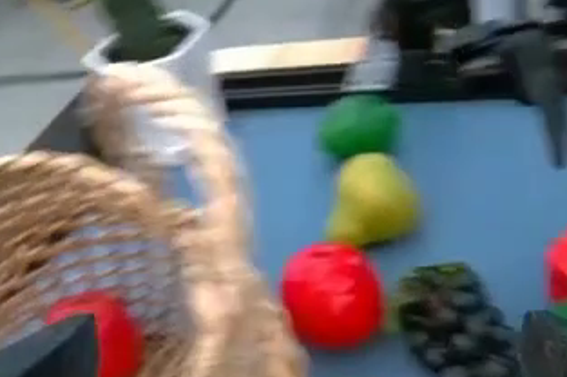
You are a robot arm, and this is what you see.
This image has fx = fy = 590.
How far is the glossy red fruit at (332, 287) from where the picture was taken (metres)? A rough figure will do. 0.44 m
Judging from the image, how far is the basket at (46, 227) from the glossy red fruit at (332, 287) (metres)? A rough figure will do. 0.21 m
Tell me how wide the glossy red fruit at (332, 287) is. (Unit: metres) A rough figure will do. 0.08 m
